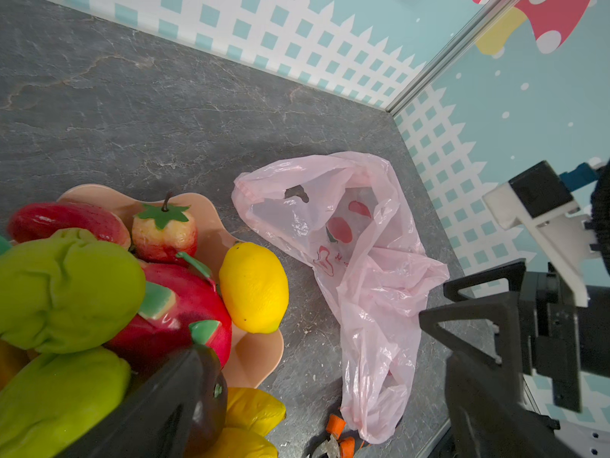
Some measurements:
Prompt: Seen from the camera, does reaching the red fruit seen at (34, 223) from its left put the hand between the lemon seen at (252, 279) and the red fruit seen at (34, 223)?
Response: No.

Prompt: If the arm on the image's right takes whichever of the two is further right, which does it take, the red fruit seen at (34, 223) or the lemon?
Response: The lemon.

